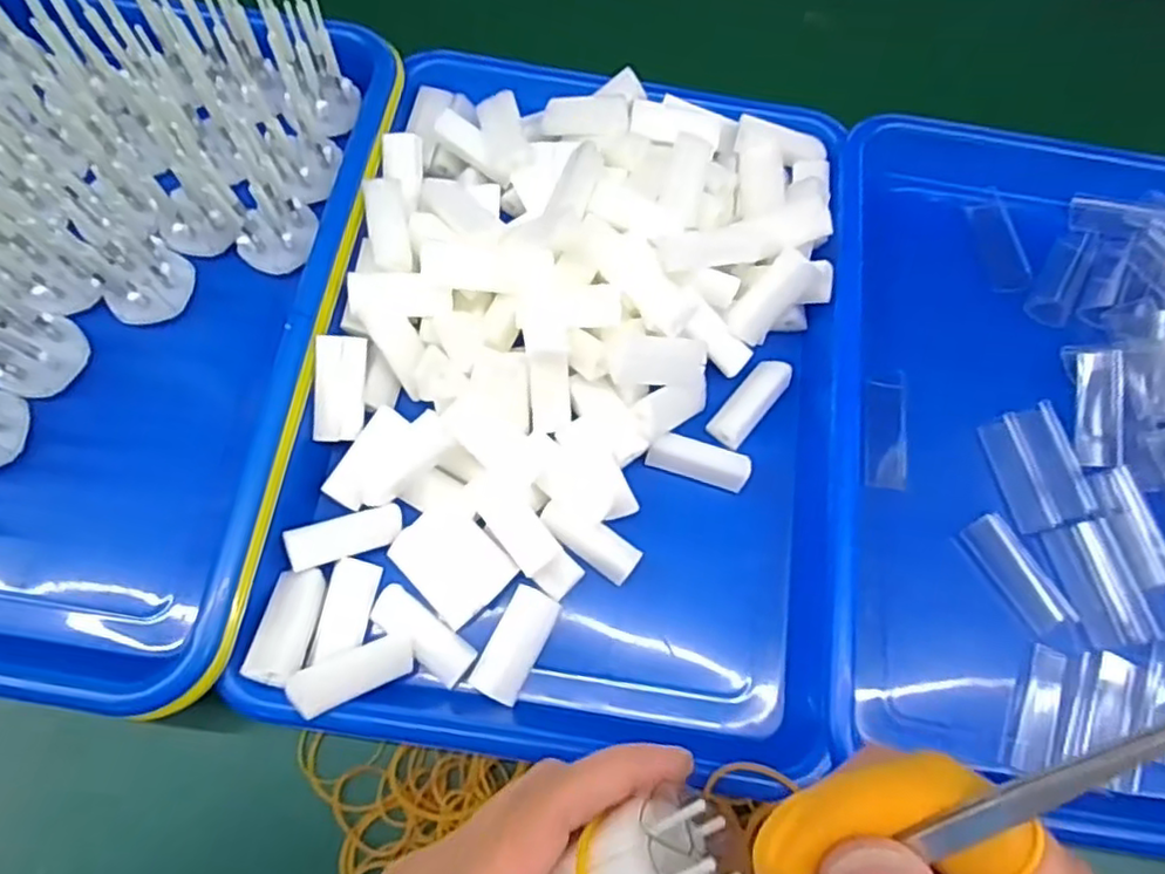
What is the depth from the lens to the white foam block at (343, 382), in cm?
32.1
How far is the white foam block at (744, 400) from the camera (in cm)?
35.0
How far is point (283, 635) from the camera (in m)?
0.284
